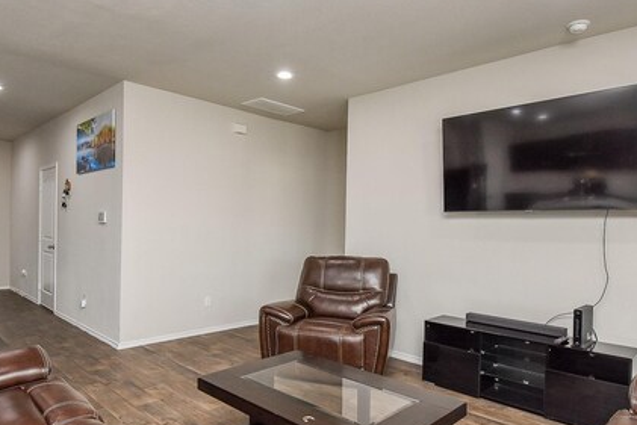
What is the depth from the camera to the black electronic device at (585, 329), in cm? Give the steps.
Edge pixels: (585, 304), (584, 348)
Actual size parallel to the image plane ≈ 29.5 cm
Apparent size = √((585 − 584)² + (348 − 304)²) = 44 px
Focal length ≈ 450 px
Depth = focal length × actual size / apparent size = 450 × 29.5 / 44 = 301.7 cm
